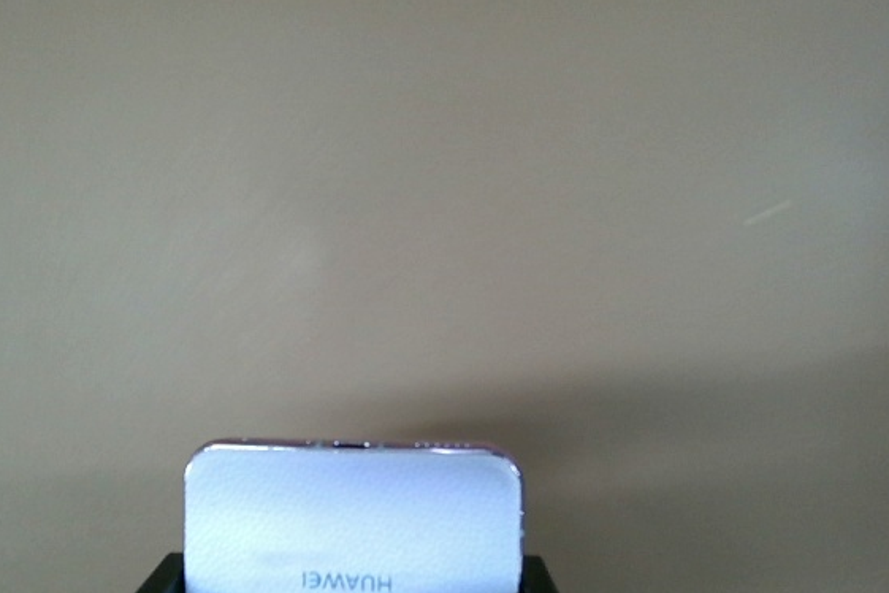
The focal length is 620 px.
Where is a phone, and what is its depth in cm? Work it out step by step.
Position in the image: (352, 566)
Edge pixels: (186, 585), (517, 585)
Span in the image = 517 − 186 = 331 px
Real span ≈ 7.3 cm
Distance = focal length × real span / span in the image = 620 × 7.3 / 331 = 13.7 cm
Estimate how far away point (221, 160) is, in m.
0.264
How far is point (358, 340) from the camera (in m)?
0.267
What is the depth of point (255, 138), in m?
0.264
